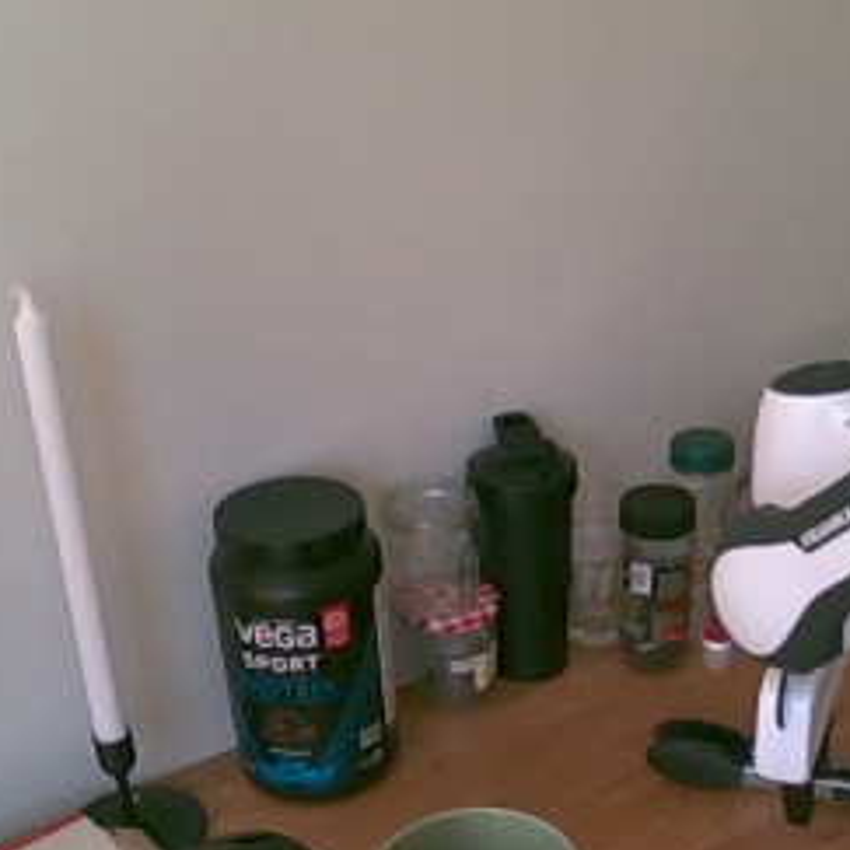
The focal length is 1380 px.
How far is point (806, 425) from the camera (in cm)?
83.1
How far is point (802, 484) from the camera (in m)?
0.850
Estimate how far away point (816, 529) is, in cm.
71.5
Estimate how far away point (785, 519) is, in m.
0.740
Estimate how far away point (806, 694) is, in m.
0.880
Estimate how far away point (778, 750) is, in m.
0.899
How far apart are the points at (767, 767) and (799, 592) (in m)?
0.204
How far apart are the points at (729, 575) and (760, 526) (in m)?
0.035
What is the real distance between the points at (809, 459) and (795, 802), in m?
0.278
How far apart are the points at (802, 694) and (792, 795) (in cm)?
13.7
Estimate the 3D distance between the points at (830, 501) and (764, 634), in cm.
9.8
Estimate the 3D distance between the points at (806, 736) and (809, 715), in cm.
1.4
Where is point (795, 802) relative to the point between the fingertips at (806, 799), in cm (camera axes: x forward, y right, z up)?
-4.9, -1.7, 0.4
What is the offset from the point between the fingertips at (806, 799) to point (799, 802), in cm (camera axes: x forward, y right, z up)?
-5.0, -1.5, 0.4
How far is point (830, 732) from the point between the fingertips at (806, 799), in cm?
5.4
